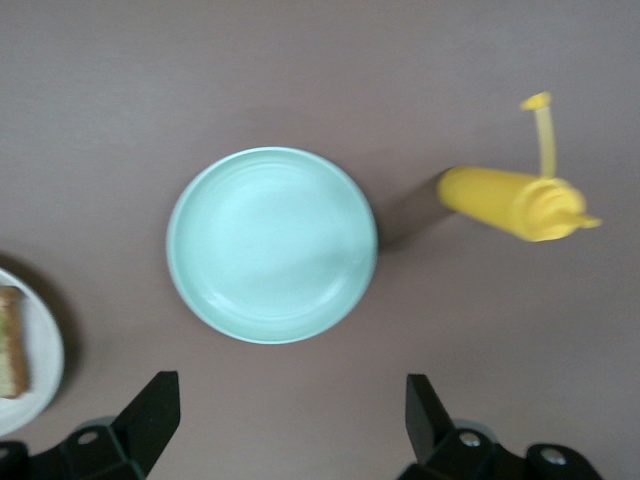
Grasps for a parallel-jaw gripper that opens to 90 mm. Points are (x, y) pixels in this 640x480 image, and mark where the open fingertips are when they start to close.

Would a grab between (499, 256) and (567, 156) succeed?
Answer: Yes

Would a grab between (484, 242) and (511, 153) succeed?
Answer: No

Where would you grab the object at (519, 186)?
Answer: [[517, 251], [549, 162]]

